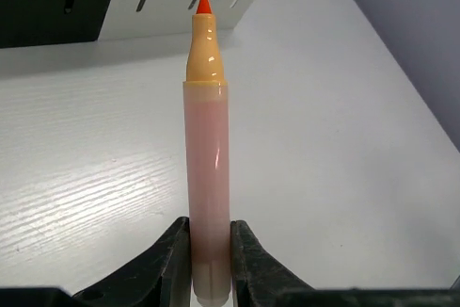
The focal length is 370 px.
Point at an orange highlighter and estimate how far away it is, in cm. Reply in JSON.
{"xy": [206, 87], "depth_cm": 10.9}
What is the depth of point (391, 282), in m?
0.398
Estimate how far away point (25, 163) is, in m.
0.257
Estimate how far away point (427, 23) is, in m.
0.656
